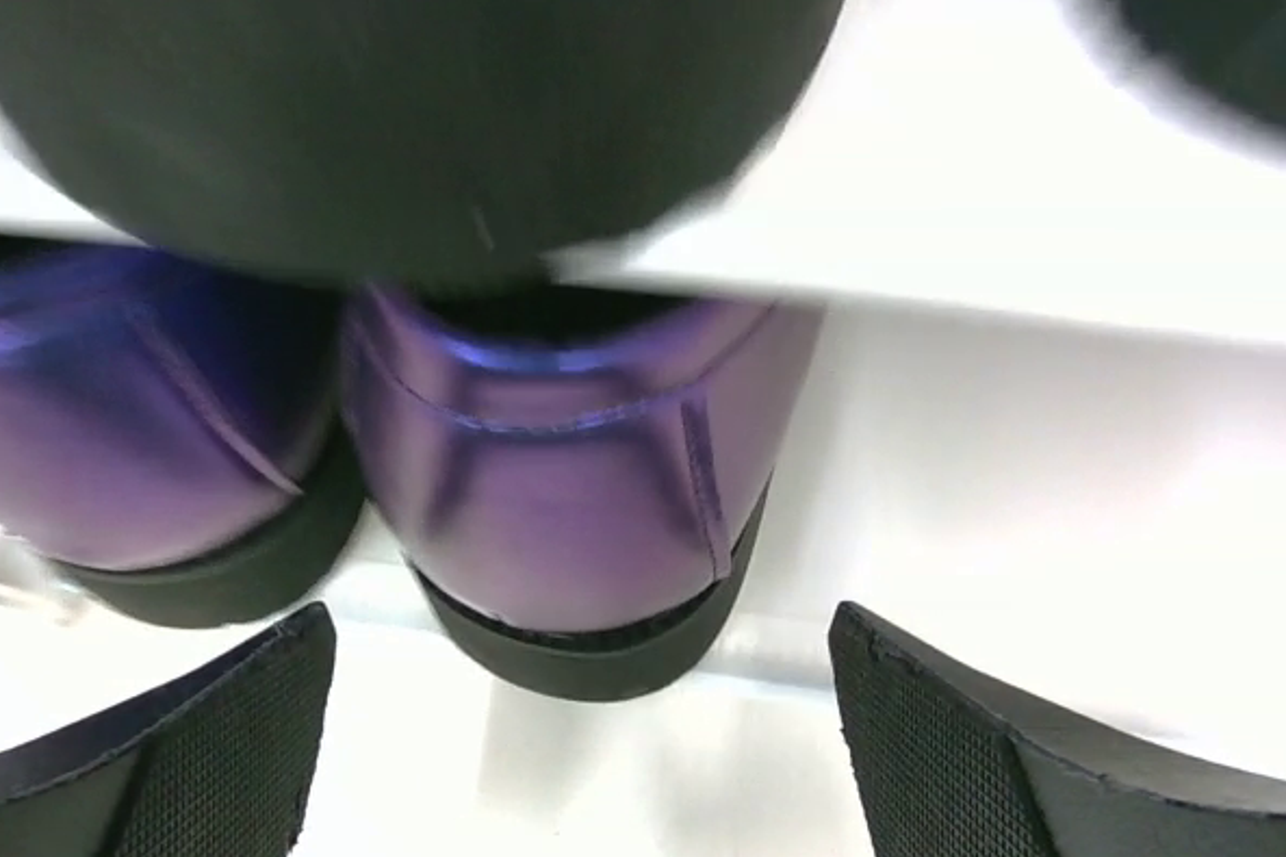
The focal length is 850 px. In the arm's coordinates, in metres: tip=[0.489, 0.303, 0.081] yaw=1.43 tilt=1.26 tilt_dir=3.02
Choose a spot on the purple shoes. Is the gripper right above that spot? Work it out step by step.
Purple shoes: pixel (554, 474)
Going straight down, the gripper lands at: (579, 625)
Error right in the picture ≈ 0.000 m
Error up in the picture ≈ 0.014 m
Picture right, in the arm's axes = (cos(yaw), sin(yaw)) = (cos(1.43), sin(1.43)) = (0.140, 0.990)
Picture up, in the arm's axes = (-sin(yaw), cos(yaw)) = (-0.990, 0.140)
Move = error right × picture right + error up × picture up = 0.000 × (0.140, 0.990) + 0.014 × (-0.990, 0.140) = (-0.014, 0.002) m
Target = tip + move = (0.489, 0.303) + (-0.014, 0.002) = (0.475, 0.305) m
Distance to move = √((-0.014)² + 0.002²) = 0.014 m
Lined up (within 0.02 m)? 0.014 < 0.02, so yes
